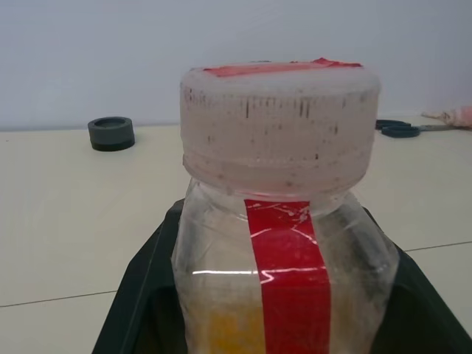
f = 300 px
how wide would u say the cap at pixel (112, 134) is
Roughly 60 millimetres
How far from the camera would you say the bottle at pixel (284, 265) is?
Roughly 59 millimetres
